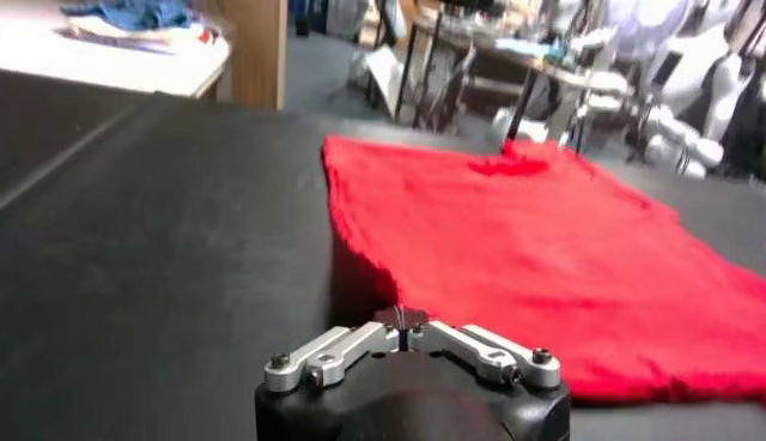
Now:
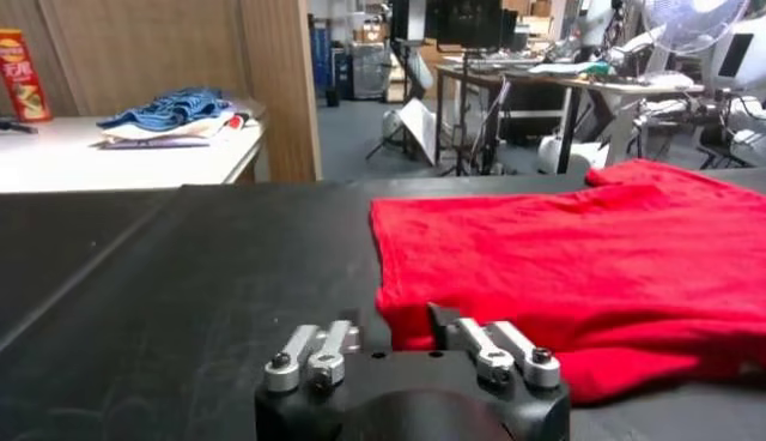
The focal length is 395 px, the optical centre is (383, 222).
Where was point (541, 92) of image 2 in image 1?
[504, 66]
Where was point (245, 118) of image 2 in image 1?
[215, 34]
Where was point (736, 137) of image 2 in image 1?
[652, 142]
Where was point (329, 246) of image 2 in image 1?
[284, 163]
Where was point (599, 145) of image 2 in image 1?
[543, 127]
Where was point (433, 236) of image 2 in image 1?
[368, 170]
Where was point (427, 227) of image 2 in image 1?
[365, 162]
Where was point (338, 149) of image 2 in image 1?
[300, 82]
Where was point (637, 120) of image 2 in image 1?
[579, 111]
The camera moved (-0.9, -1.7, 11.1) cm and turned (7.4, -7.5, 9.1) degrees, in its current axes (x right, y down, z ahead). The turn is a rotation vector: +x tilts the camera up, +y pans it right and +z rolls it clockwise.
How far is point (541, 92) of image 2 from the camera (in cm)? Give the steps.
Match in image 1: (504, 66)
Lens distortion: small
Without the rotation = (504, 66) rotated by (-7.4, 7.5, -9.1) degrees = (533, 96)
Shift in x = 533 - 541 = -8 px, too small to triangulate
Depth by eye ≈ 366.3 cm
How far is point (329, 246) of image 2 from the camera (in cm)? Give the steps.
Match in image 1: (284, 163)
Lens distortion: small
Without the rotation = (284, 163) rotated by (-7.4, 7.5, -9.1) degrees = (334, 227)
Shift in y = 227 - 246 = -19 px
Pixels from centre = 227 - 222 = 5 px
Depth = (focal length · move down - pixels from centre · move ahead) / shift = (395 · (-1.7) - 5 · 11.1) / (-19) = (-671.5 - 55.5) / (-19) = -727 / (-19) = 38.3 cm
